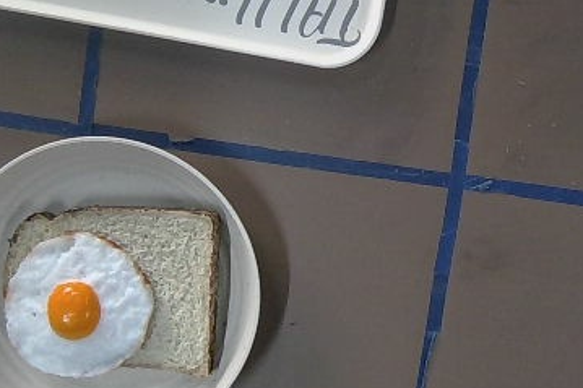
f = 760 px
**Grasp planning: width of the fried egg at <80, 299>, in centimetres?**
9.3 centimetres

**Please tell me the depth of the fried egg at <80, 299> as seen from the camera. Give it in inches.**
18.2 inches

